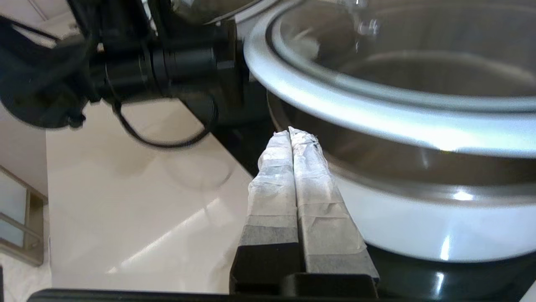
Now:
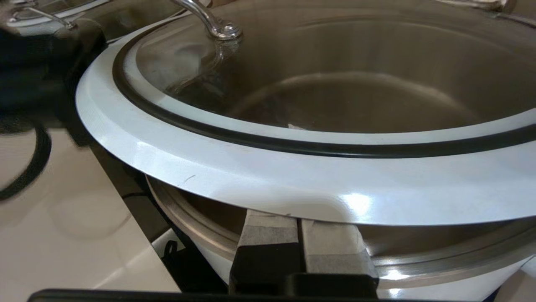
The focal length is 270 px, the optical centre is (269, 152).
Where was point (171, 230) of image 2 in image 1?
hidden
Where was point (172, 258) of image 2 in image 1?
hidden
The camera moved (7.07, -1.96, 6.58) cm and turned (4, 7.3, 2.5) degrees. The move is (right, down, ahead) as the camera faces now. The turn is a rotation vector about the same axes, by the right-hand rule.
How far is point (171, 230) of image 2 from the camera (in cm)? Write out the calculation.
Same point in image 1: hidden, so can't triangulate
Depth by eye ≈ 28.4 cm
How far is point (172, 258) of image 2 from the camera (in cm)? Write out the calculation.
Same point in image 1: hidden, so can't triangulate
Depth by eye ≈ 26.0 cm
